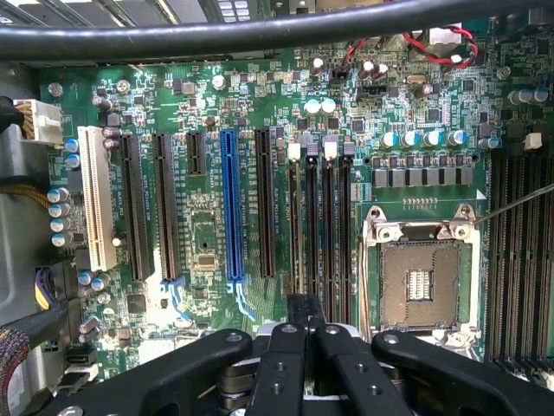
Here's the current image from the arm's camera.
Prompt: The open CPU socket @ 424,277 is how far from the spot at 183,227? Report lengths in cm. Just the number.
Response: 15.7

Prompt: distance from the ram @ 296,234 to the spot at 293,102? Report lengths in cm. Just the number.
Response: 8.1

Prompt: Estimate how far from the lens the ram @ 296,234 is. Report lengths in cm. Just the number.
Response: 21.3

